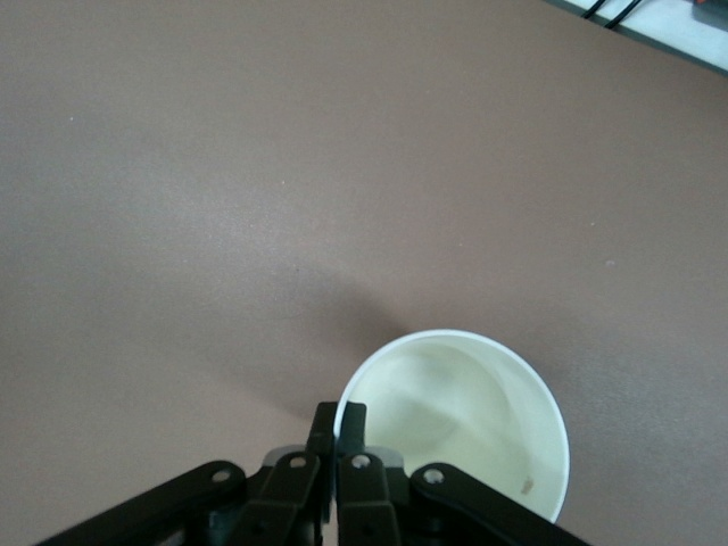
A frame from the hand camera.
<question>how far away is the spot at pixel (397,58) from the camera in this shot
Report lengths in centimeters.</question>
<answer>That's 23.6 centimeters.</answer>
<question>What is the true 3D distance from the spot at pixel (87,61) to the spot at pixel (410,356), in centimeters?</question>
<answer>23.7 centimeters or so.</answer>
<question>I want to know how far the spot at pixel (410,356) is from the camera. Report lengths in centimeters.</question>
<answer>21.3 centimeters from the camera.</answer>
